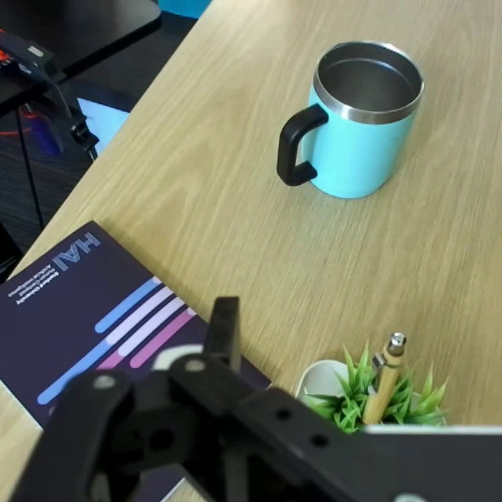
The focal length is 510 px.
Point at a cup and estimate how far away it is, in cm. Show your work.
Position in the image: (350, 130)
Edge pixels: (321, 189), (381, 43)
Size in the image = sqrt((381 - 321)**2 + (189 - 43)**2) = 158 px
Real size ~ 13.5 cm
Depth = focal length * real size / size in the image = 510 * 13.5 / 158 = 43.6 cm
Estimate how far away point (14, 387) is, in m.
0.366
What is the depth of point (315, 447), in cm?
8.3
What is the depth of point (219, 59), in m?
0.571
